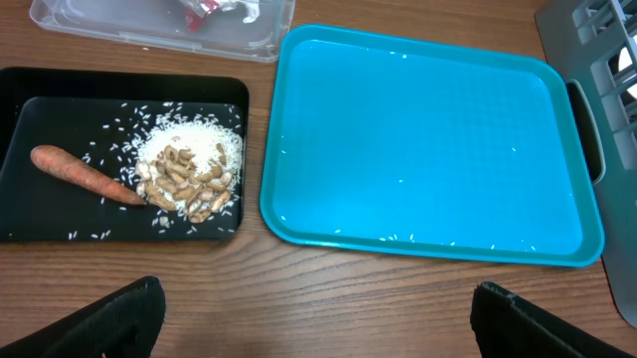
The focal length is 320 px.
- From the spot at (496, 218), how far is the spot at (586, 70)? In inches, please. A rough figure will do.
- Looks like 10 inches.
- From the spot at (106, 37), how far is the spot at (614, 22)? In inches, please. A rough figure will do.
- Looks like 25 inches.
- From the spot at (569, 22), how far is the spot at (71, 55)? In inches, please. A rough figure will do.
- Looks like 27 inches.
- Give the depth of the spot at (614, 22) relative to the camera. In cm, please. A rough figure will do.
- Estimated at 41 centimetres.
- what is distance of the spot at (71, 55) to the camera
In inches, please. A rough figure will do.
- Somewhere near 16 inches.
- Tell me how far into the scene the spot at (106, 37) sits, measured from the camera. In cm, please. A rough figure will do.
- The camera is 41 centimetres from the spot at (106, 37).
